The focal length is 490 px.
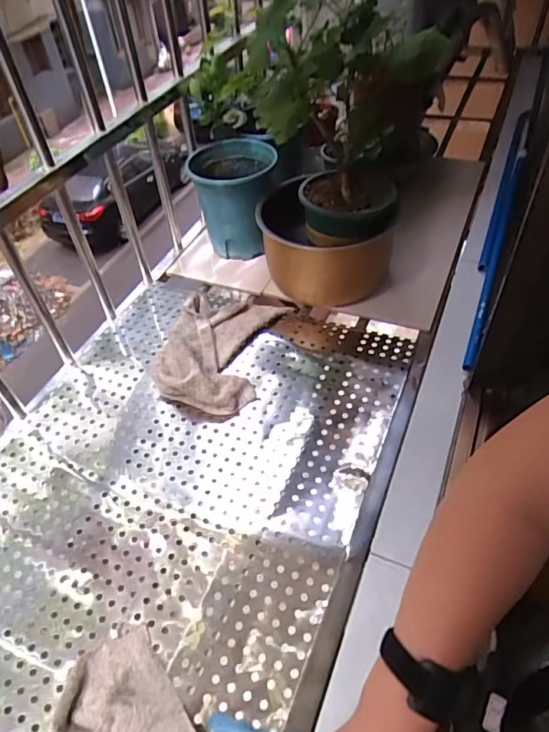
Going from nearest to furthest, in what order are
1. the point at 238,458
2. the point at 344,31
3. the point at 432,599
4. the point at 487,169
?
the point at 432,599 < the point at 238,458 < the point at 344,31 < the point at 487,169

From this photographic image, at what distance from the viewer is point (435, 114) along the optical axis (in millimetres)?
1314

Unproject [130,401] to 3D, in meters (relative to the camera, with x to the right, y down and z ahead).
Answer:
(-0.219, 0.054, 0.747)

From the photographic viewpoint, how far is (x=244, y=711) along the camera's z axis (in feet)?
1.558

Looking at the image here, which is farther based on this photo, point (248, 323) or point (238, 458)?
point (248, 323)

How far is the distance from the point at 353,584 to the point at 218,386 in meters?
0.314

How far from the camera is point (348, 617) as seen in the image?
0.527 meters

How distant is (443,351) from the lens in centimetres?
92.7

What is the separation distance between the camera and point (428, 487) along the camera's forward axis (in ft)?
2.014

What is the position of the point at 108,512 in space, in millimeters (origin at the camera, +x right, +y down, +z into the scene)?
(-211, 186, 622)

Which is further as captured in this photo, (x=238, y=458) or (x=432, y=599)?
(x=238, y=458)

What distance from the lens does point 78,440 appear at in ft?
2.311

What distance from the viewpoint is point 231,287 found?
0.917m

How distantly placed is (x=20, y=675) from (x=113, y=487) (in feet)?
0.725

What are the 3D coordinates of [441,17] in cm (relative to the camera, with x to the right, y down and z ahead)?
(35.7, -74.8, 107.4)

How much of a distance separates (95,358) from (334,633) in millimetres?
537

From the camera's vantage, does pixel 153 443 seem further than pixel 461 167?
No

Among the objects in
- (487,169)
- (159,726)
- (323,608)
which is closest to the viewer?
(159,726)

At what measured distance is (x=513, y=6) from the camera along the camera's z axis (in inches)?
67.21

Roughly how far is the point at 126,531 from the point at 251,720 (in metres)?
0.250

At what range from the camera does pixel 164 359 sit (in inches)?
29.74

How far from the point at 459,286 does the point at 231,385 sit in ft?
1.589

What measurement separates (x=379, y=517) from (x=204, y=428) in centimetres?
27.1
